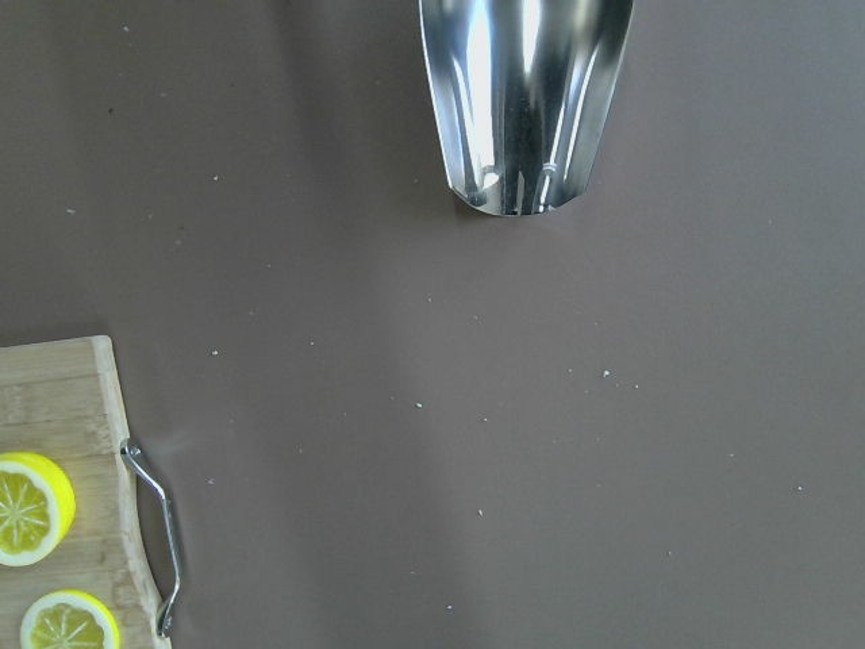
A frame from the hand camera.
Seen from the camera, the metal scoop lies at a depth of twelve inches.
